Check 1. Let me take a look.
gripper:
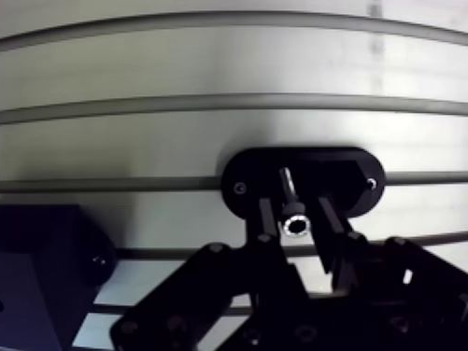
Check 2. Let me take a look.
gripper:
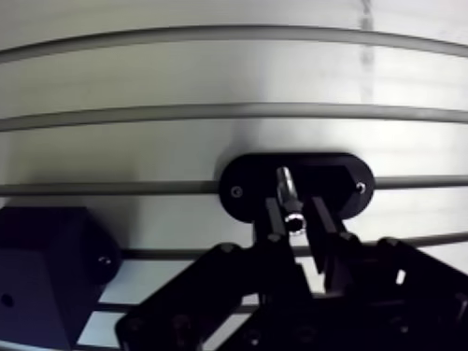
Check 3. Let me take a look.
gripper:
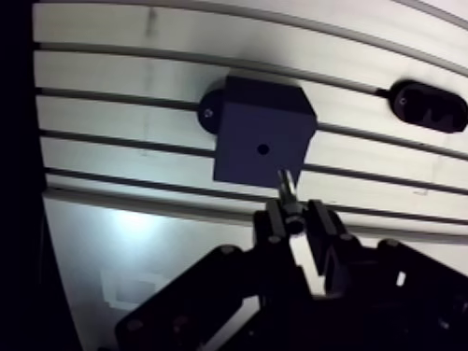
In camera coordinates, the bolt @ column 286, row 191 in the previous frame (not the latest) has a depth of 0.192 metres.
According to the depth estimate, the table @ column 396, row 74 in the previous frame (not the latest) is 0.218 metres from the camera.
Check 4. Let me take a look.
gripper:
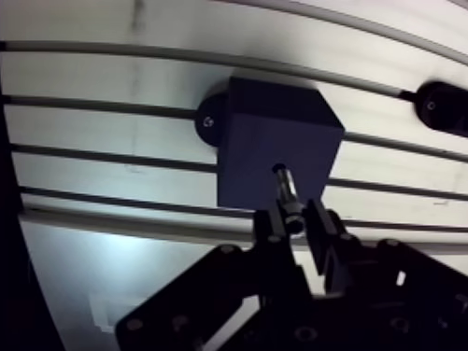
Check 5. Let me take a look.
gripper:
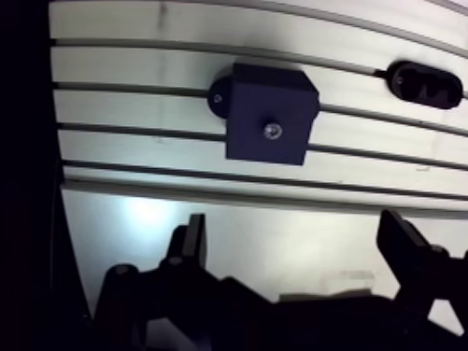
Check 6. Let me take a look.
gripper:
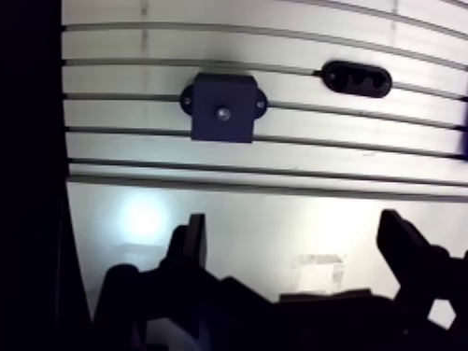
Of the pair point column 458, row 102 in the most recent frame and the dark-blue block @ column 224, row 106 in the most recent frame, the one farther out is point column 458, row 102 in the most recent frame.
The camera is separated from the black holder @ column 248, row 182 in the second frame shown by 0.226 metres.
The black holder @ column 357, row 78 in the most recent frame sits 0.448 metres from the camera.
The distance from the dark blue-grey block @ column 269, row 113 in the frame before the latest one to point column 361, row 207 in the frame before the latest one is 0.221 metres.
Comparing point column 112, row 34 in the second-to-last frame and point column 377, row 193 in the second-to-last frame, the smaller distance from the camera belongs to point column 112, row 34 in the second-to-last frame.
